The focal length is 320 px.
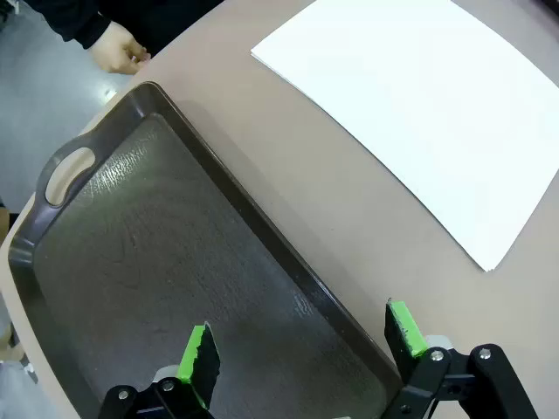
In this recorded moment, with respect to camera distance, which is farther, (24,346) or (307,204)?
(24,346)

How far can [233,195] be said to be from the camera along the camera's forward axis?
0.824 ft

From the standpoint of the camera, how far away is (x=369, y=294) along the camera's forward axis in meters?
0.232

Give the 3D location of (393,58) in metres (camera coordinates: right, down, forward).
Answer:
(0.107, -0.145, 0.257)

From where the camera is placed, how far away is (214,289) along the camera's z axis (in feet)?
0.822

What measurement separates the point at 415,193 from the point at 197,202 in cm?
18.1

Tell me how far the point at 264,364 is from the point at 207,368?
0.141 m

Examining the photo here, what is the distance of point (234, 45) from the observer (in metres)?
0.291

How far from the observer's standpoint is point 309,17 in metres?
0.280

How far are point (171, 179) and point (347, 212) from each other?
6.14 inches

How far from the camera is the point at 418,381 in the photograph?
0.075m

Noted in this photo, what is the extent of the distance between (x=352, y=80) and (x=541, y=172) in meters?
0.199

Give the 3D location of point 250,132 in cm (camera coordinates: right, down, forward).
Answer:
(-2.6, -7.2, 27.1)

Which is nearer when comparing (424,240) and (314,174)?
(424,240)

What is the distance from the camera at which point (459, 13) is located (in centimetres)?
25.2

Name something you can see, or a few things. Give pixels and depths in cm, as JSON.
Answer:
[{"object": "documents", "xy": [419, 114], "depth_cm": 24.5}]

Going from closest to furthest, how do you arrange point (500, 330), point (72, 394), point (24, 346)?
1. point (500, 330)
2. point (72, 394)
3. point (24, 346)

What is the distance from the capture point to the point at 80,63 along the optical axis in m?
1.466
